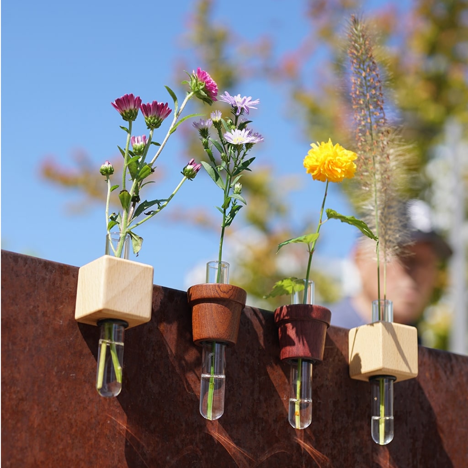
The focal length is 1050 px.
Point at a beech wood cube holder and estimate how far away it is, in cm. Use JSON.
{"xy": [114, 291], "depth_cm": 61.2}
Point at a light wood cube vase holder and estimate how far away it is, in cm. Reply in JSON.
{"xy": [383, 351], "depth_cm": 71.5}
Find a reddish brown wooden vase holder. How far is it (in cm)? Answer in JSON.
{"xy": [216, 312], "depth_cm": 65.3}
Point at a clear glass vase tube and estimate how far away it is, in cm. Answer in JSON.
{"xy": [111, 332], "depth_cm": 62.3}
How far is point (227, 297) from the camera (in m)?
0.654
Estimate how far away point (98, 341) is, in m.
0.640
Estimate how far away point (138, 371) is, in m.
0.649
